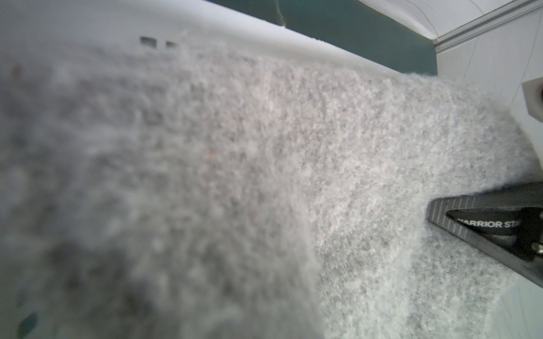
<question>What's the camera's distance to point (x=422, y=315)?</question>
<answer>about 137 mm</answer>
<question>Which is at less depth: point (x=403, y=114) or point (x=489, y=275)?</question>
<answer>point (x=403, y=114)</answer>
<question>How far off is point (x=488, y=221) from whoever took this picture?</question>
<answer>about 142 mm</answer>
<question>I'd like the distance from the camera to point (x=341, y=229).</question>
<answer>about 100 mm</answer>
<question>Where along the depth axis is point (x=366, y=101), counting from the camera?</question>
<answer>about 104 mm</answer>
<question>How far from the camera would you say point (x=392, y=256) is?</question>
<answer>about 124 mm</answer>
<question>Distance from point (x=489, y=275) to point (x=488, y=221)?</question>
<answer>about 51 mm</answer>
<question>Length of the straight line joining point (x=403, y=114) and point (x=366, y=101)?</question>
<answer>about 36 mm</answer>
